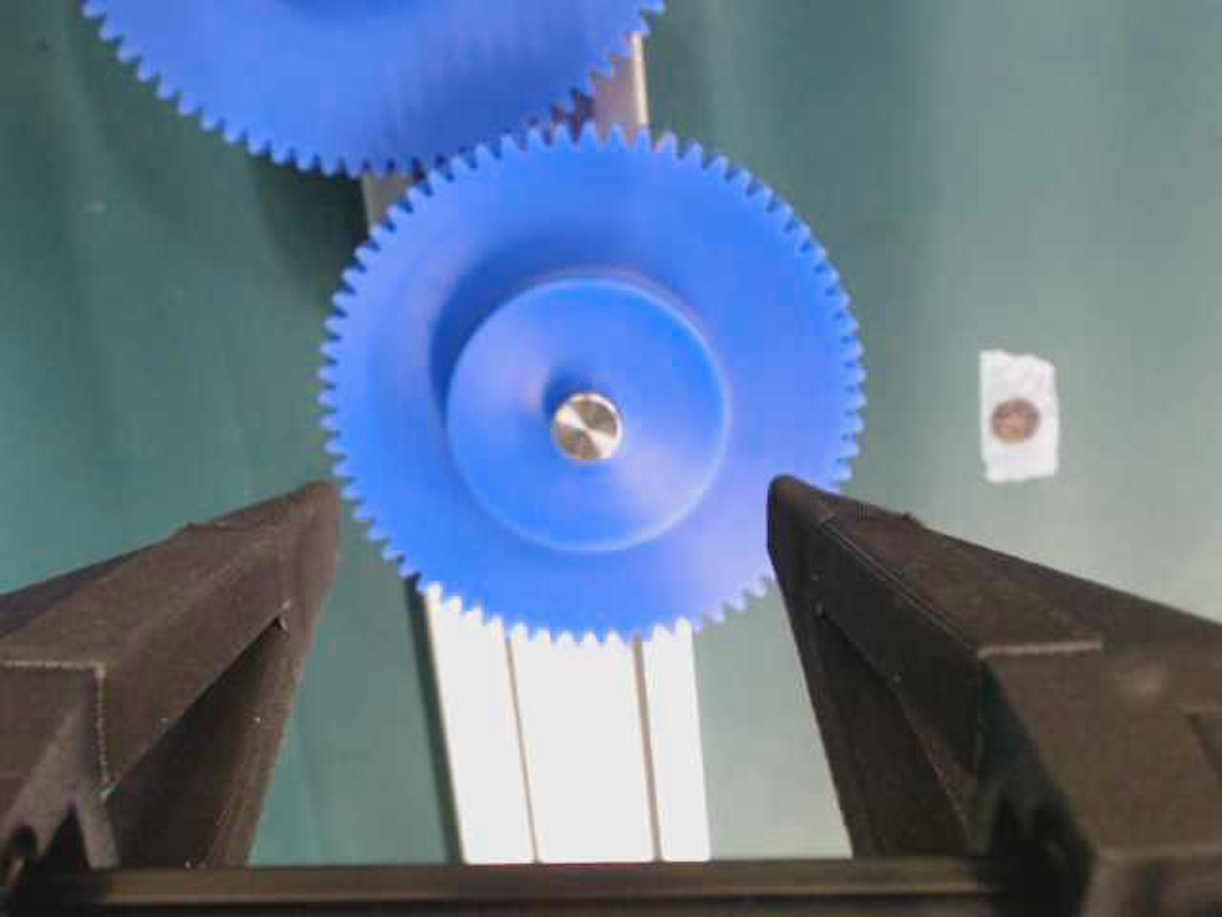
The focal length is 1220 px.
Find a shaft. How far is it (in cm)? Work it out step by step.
Position in the image: (585, 426)
Endpoints: (587, 390), (587, 463)
Size in pixels = 463 - 390 = 73 px
True size ≈ 1.0 cm
Depth = focal length * true size / size in pixels = 1220 * 1.0 / 73 = 16.7 cm
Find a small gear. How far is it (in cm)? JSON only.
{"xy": [592, 381], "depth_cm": 16.1}
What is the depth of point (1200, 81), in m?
0.273
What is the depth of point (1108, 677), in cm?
9.1
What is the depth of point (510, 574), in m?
0.174
